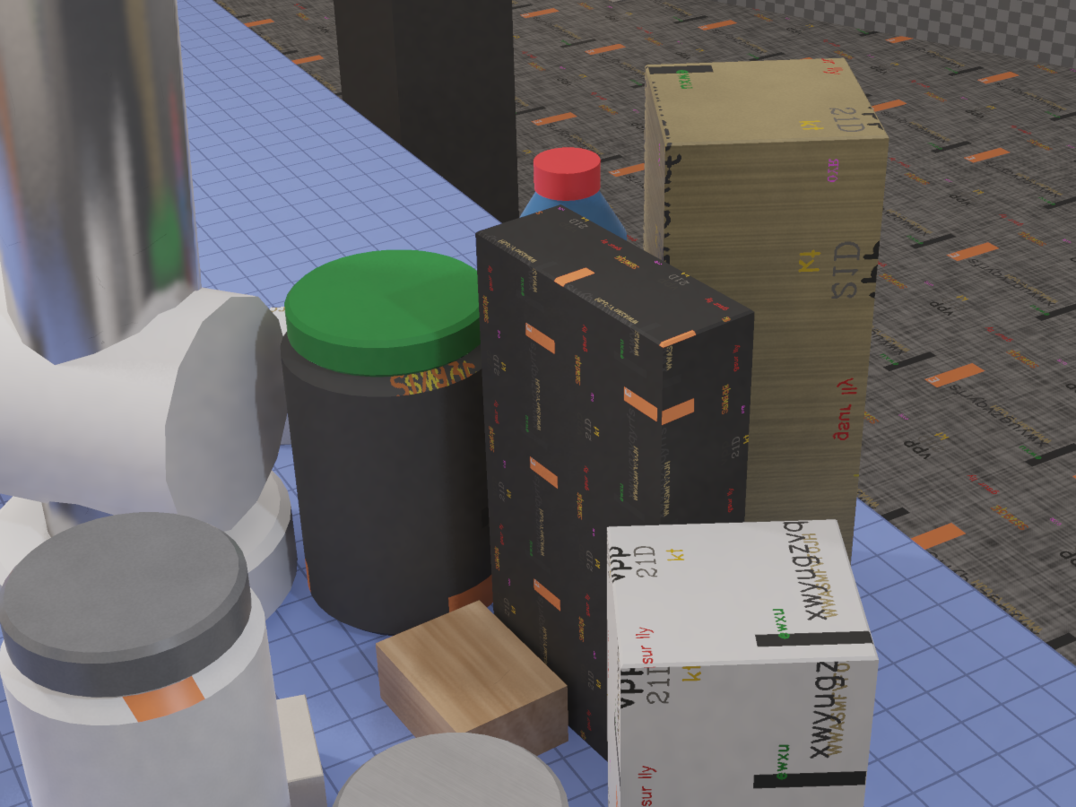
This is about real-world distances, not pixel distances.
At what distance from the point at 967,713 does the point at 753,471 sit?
0.122 m

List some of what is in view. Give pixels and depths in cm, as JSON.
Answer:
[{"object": "box", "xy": [598, 426], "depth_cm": 52.8}, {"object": "jar", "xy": [389, 437], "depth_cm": 60.6}]

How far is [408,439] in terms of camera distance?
608 millimetres

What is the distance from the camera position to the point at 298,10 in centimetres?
352.2

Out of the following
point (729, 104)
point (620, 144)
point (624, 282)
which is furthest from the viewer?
point (620, 144)

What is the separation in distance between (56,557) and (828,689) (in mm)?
213

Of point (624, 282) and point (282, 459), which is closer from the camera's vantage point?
point (624, 282)

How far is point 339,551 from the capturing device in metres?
0.641

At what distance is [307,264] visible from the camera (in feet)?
3.105

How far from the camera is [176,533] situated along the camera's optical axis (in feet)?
1.532

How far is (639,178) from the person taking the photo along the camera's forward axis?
8.965 feet

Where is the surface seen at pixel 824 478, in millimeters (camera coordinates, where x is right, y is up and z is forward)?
(102, -27, 600)

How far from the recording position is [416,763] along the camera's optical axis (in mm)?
465

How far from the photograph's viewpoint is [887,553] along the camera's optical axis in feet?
2.297

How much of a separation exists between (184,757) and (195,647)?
0.032m

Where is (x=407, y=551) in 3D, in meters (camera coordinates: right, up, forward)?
(-0.049, -0.056, 0.633)

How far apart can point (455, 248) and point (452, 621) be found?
0.373 meters

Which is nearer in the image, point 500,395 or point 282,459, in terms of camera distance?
point 500,395
